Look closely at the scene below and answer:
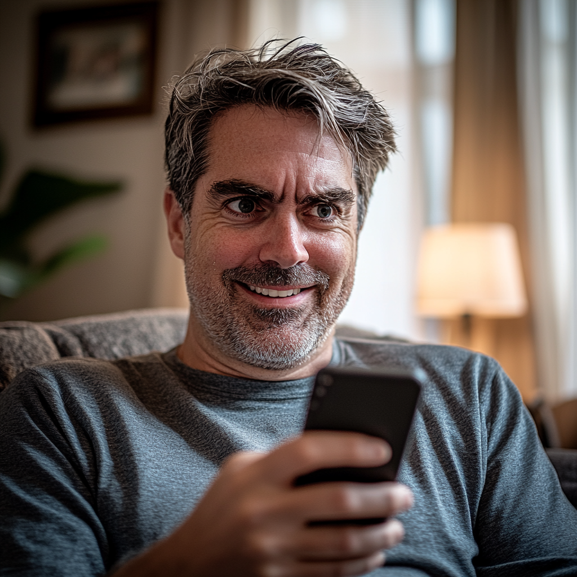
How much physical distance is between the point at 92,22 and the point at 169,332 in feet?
7.88

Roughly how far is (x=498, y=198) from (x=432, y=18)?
2.85 ft

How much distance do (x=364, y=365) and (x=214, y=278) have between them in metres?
0.31

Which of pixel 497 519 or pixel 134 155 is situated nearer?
pixel 497 519

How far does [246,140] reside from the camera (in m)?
0.93

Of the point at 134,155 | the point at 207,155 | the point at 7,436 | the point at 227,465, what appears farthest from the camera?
the point at 134,155

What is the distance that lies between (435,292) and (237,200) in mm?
1390

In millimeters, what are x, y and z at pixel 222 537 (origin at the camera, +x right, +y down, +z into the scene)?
(-58, 217, 511)

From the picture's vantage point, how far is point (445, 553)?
0.79 metres

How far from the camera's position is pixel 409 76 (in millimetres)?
2658

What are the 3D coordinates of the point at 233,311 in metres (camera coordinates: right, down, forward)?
(-0.09, 0.04, 0.94)

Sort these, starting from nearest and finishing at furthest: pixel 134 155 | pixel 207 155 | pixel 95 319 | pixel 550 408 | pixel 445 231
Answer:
1. pixel 207 155
2. pixel 95 319
3. pixel 550 408
4. pixel 445 231
5. pixel 134 155

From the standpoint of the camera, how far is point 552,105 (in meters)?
2.46

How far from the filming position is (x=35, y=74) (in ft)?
10.2

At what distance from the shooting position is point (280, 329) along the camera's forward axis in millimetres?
928

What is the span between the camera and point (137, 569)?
1.92 feet

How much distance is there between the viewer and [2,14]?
10.4 feet

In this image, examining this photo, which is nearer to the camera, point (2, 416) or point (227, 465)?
point (227, 465)

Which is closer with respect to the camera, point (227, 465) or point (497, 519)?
point (227, 465)

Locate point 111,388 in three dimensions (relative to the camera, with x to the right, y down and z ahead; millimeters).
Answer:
(-262, 148, 870)

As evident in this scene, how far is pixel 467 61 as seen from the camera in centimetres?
252

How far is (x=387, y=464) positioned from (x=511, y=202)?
2.20m

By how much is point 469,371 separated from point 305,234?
0.36 m
